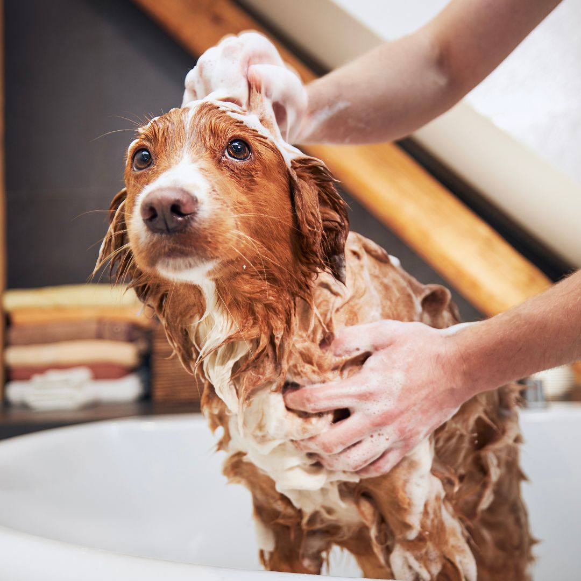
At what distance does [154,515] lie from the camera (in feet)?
3.88

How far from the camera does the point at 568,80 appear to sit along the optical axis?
0.71 metres

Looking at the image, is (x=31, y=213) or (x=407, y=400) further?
(x=31, y=213)

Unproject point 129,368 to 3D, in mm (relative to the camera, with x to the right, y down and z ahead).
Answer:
(-487, 235, 1792)

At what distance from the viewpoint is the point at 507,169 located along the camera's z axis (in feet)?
2.60

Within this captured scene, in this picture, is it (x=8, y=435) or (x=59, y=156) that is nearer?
(x=59, y=156)

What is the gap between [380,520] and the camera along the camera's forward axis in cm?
62

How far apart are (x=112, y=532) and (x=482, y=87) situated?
957 mm

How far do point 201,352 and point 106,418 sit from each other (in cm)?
107

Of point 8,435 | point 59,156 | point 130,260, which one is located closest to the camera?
point 130,260

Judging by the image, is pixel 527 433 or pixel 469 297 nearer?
pixel 469 297

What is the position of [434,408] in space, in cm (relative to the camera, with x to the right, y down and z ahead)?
(14, 12, 58)

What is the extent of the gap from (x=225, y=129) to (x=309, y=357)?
23 cm

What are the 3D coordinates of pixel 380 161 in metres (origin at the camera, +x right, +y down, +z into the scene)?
(0.15, -0.21, 0.96)

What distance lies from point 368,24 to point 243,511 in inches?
34.3

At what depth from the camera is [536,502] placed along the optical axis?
1074 mm

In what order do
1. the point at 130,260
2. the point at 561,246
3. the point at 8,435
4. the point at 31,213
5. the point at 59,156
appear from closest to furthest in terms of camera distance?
the point at 130,260 < the point at 561,246 < the point at 59,156 < the point at 8,435 < the point at 31,213

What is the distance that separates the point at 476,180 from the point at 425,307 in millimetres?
264

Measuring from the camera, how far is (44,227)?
5.52 ft

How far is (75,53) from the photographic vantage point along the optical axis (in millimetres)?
1052

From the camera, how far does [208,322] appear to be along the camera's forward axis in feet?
1.82

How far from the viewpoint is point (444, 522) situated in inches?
24.4

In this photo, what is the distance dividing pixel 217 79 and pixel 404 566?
539 millimetres
